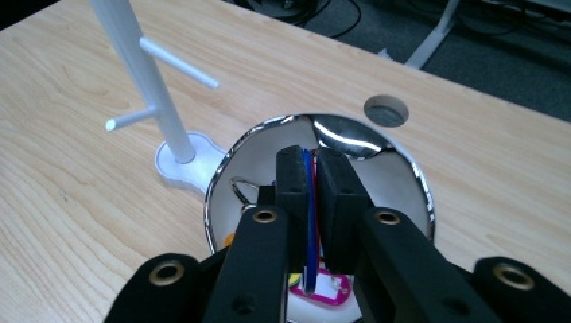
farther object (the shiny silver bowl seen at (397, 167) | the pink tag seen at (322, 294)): The pink tag.
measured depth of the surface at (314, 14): 154.9 cm.
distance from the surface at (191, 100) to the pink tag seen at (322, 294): 25.8 cm.
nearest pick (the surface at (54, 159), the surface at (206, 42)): The surface at (54, 159).
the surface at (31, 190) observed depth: 28.6 cm.
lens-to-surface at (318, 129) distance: 17.1 cm.
